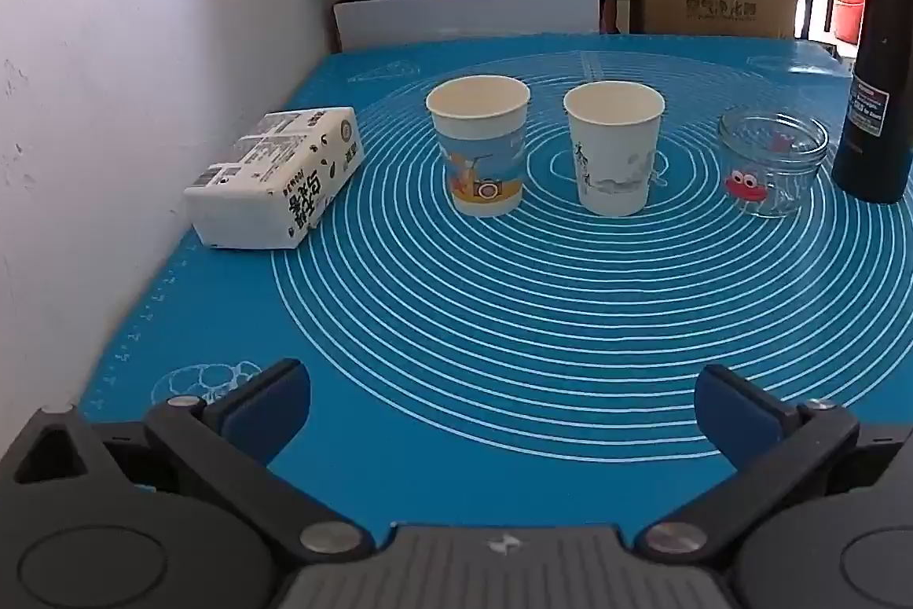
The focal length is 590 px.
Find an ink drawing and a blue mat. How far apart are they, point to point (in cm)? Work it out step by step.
Ink drawing: at (614, 148), depth ≈ 36.5 cm
Blue mat: at (545, 311), depth ≈ 33.3 cm
Difference in the image plane ≈ 10.8 cm
Depth difference = 36.5 − 33.3 = 3.2 cm
Total distance = √(difference in the image plane² + depth difference²) = √(10.8² + 3.2²) = 11.3 cm
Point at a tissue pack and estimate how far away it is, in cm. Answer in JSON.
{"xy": [274, 177], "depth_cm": 36.5}
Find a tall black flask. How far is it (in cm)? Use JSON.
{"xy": [891, 71], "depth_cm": 34.1}
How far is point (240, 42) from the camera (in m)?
0.517
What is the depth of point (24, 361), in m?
0.240
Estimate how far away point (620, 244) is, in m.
0.378
